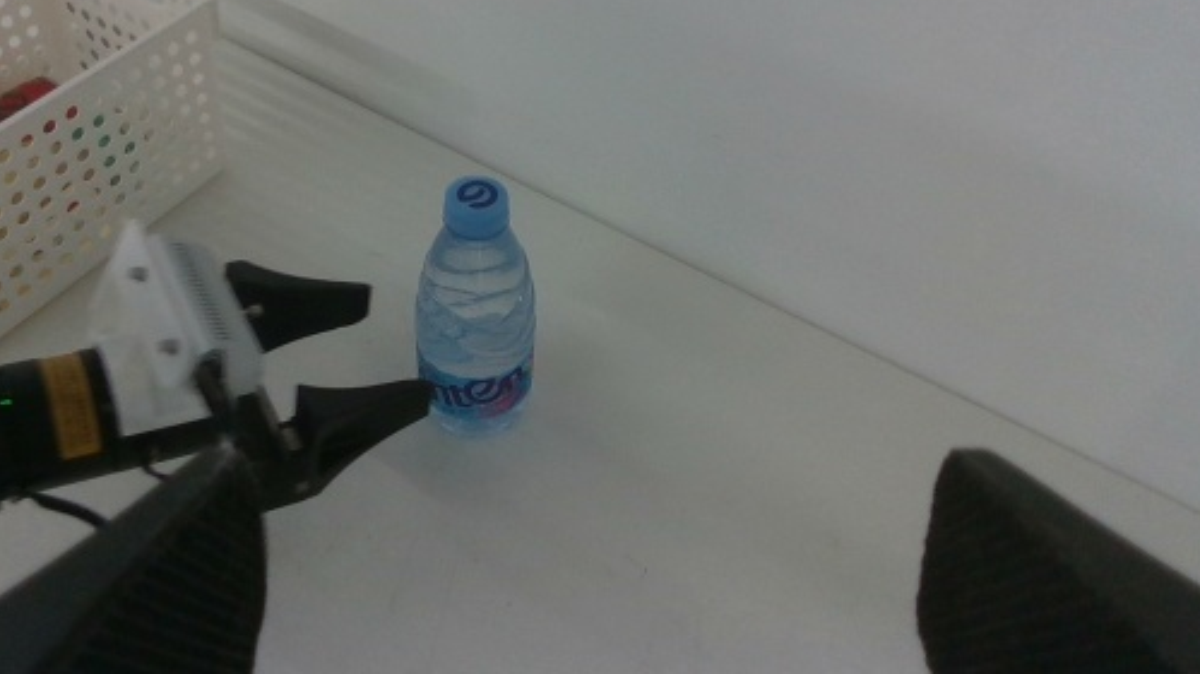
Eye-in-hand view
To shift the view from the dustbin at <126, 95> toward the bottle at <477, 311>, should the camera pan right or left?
right
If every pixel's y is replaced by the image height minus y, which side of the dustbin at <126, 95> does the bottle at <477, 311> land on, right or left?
right
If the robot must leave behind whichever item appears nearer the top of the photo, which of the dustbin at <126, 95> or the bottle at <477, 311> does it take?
the bottle
